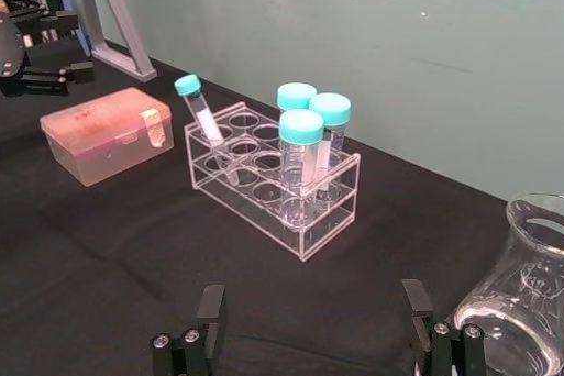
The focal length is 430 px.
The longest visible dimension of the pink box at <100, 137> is 13.2 cm.
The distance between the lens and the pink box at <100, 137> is 44.4 cm.
